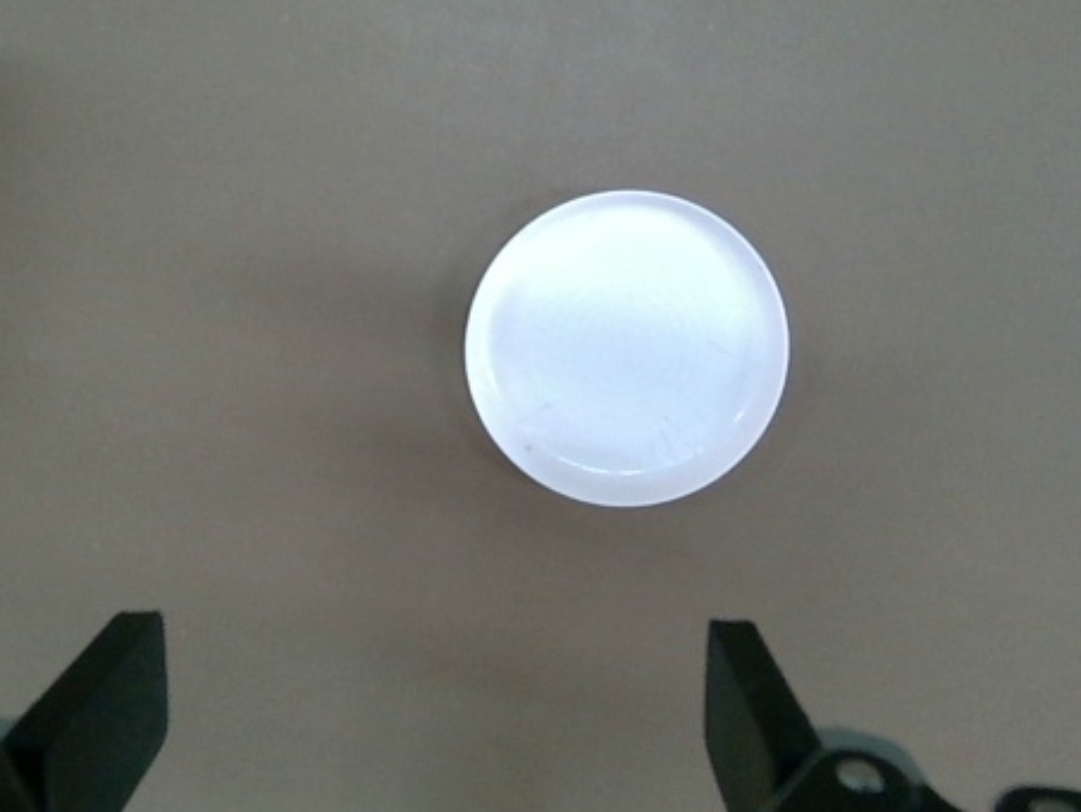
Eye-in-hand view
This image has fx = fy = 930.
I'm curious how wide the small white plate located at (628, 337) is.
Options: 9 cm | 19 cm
19 cm
